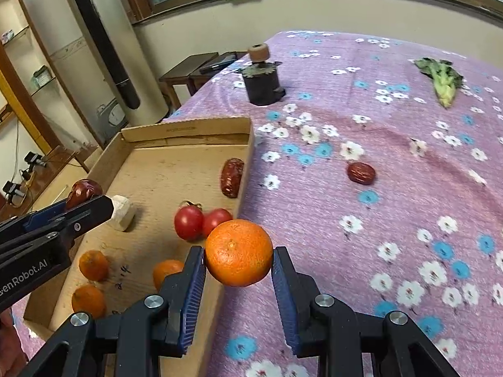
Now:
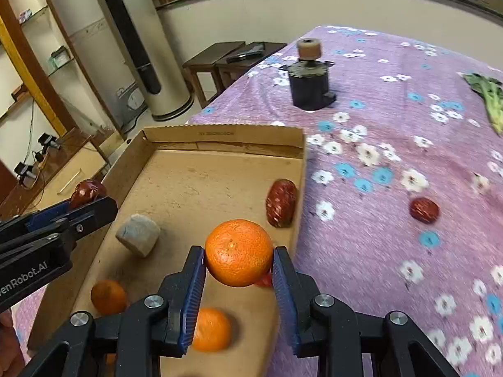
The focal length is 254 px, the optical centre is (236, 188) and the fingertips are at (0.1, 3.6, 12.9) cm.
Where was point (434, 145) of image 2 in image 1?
[372, 120]
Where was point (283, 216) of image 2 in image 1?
[233, 187]
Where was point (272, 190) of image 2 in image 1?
[224, 167]
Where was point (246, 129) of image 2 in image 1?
[204, 123]
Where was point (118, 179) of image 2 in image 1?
[101, 174]
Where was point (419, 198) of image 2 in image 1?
[355, 164]
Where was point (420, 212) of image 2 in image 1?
[356, 175]
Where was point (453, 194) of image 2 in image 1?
[392, 159]
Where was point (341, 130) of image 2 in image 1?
[286, 117]
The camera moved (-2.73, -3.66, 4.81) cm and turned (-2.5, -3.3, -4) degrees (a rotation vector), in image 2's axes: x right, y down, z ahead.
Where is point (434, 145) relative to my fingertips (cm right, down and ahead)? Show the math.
Match in image 1: (372, 120)
Lens distortion: too large to triangulate
Depth ≈ 21.2 cm
Right of the camera ≈ 21.7 cm
Down from the camera ≈ -4.7 cm
From the fingertips = (right, down, depth) - fingertips = (21.7, -4.7, 21.2) - (0.1, 3.6, 12.9) = (21.6, -8.3, 8.3) cm
Between the fingers? no
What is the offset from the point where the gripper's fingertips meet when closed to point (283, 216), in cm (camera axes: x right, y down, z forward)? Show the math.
Match in image 1: (233, 187)
Lens distortion: small
Without the rotation = (233, 187) rotated by (2.5, 3.3, 4) degrees = (248, 176)
Parallax in y = 176 - 216 = -40 px
Pixels from centre = 176 - 188 = -12 px
Depth = (focal length × move down - pixels from centre × move ahead) / parallax = (254 × (-3.66) - (-12) × 4.81) / (-40) = (-929.64 - (-57.72)) / (-40) = -871.92 / (-40) = 21.8 cm
Right of the camera = (x - centre x) × depth / focal length = (283 - 236) × 21.8 / 254 = 4.0 cm
Down from the camera = (y - centre y) × depth / focal length = (216 - 188) × 21.8 / 254 = 2.4 cm
From the fingertips = (right, down, depth) - fingertips = (4.0, 2.4, 21.8) - (0.1, 3.6, 12.9) = (3.9, -1.2, 8.9) cm
Between the fingers? no
